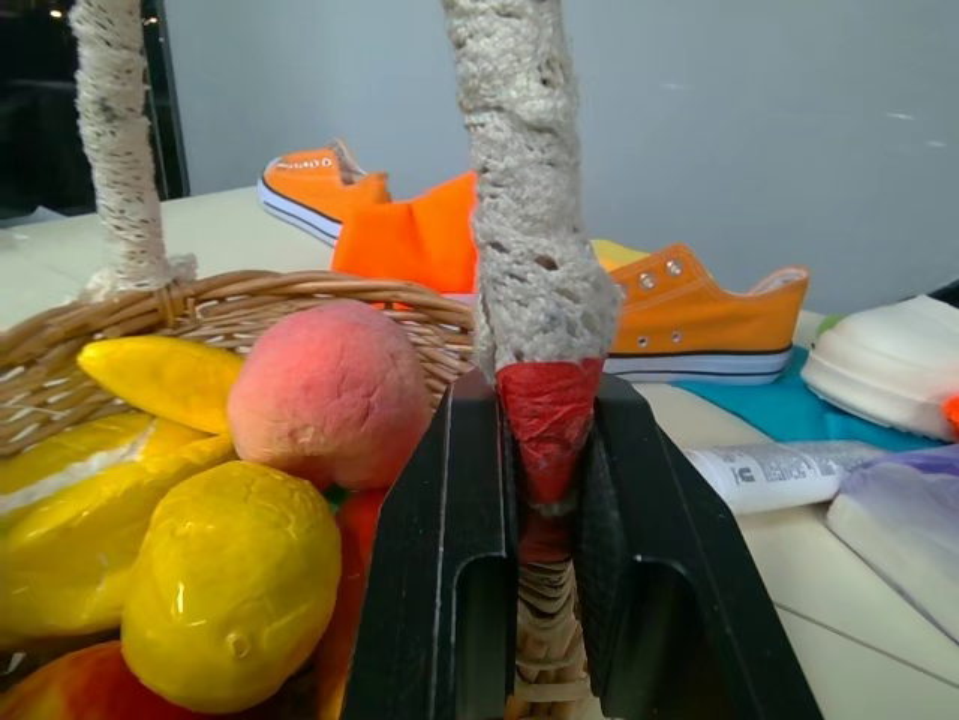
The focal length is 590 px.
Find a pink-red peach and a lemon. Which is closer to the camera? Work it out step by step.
Pink-red peach: at (327, 405), depth ≈ 16.9 cm
Lemon: at (228, 608), depth ≈ 12.4 cm
Depths: 12.4 < 16.9
Closer to the camera: lemon
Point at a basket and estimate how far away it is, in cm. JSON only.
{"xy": [225, 311], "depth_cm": 22.9}
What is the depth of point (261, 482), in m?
0.15
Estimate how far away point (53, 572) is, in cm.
16.0
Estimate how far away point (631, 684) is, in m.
0.06
